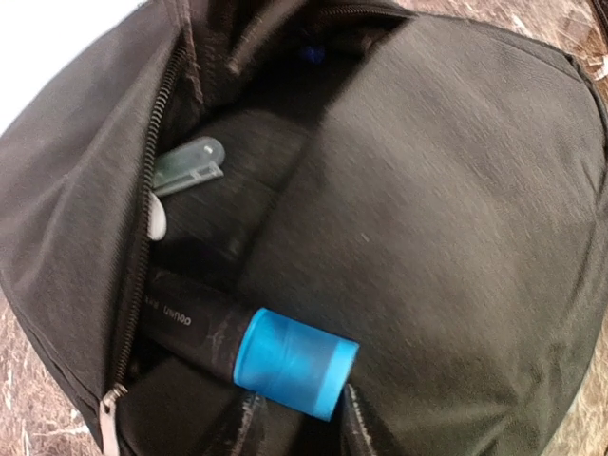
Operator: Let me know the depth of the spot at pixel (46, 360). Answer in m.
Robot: approx. 0.116 m
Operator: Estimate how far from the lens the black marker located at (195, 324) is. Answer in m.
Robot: approx. 0.089 m
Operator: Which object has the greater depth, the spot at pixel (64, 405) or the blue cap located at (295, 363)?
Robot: the spot at pixel (64, 405)
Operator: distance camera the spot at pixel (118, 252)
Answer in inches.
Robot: approx. 3.4 in
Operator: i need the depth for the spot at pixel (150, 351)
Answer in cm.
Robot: approx. 9.8 cm
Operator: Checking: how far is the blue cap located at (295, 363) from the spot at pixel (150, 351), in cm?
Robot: approx. 5.5 cm
